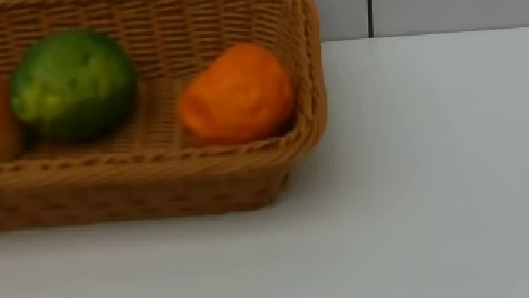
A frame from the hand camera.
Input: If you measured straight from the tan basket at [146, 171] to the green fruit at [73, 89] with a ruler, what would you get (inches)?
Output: approx 4.3 inches
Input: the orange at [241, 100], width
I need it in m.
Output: 0.072 meters or so.
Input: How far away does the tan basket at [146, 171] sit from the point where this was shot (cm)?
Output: Somewhere near 48.6 centimeters.
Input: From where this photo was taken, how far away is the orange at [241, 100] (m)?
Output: Somewhere near 0.514 meters.
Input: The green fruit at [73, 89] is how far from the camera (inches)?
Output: Around 21.7 inches.
